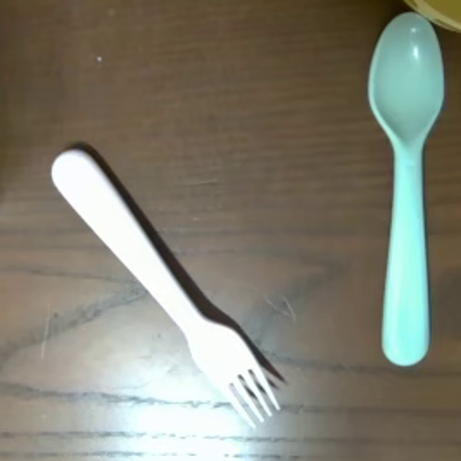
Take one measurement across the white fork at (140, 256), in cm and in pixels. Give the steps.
True size ≈ 16.4 cm
Endpoints: (58, 157), (271, 413)
Size in pixels = √((271 − 58)² + (413 − 157)²) = 333 px
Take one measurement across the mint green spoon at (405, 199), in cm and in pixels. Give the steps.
True size ≈ 16.0 cm
Endpoints: (405, 14), (405, 365)
Size in pixels = 365 − 14 = 351 px
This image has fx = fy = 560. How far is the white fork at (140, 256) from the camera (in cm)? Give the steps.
Depth = focal length × true size / size in pixels = 560 × 16.4 / 333 = 27.6 cm
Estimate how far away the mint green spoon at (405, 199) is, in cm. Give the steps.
Depth = focal length × true size / size in pixels = 560 × 16.0 / 351 = 25.5 cm
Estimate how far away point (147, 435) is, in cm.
29.2
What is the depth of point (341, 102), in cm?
25.8
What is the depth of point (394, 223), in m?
0.26
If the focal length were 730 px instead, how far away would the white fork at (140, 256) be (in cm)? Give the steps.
Depth = focal length × true size / size in pixels = 730 × 16.4 / 333 = 36.0 cm
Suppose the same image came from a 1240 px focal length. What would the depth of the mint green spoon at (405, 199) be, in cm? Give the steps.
Depth = focal length × true size / size in pixels = 1240 × 16.0 / 351 = 56.5 cm
